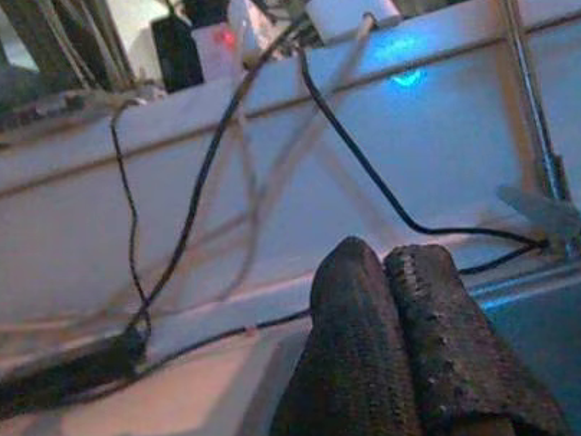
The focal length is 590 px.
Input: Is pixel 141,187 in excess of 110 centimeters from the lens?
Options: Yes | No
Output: No
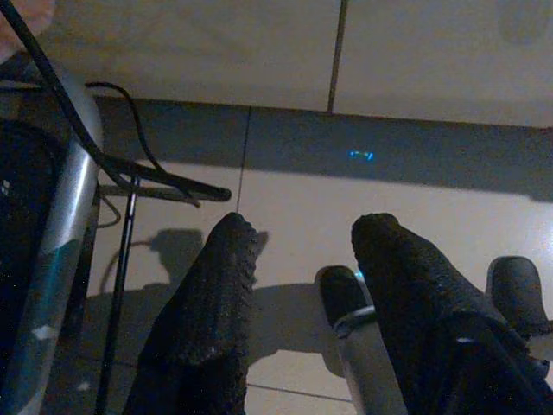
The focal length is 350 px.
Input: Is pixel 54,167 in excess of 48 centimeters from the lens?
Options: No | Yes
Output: No
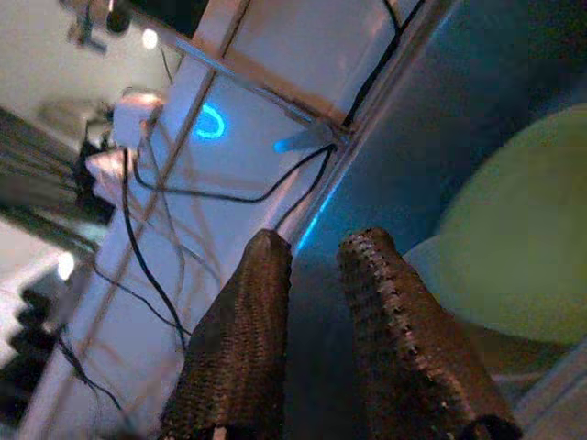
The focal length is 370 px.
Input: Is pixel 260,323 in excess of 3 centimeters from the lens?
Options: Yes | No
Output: Yes
